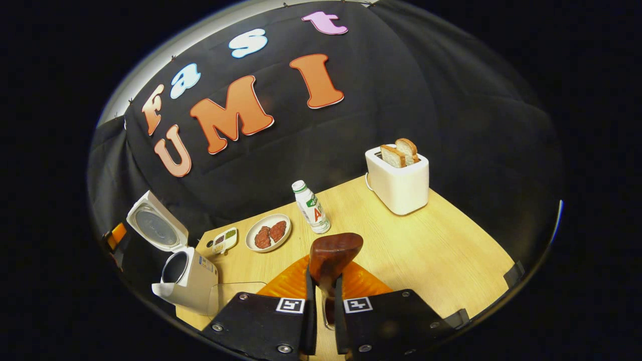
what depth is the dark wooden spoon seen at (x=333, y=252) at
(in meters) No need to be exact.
0.09 metres
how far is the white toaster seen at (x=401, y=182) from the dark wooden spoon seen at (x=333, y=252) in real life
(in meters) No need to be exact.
0.31 metres
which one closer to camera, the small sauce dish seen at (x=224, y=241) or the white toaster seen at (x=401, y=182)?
The white toaster
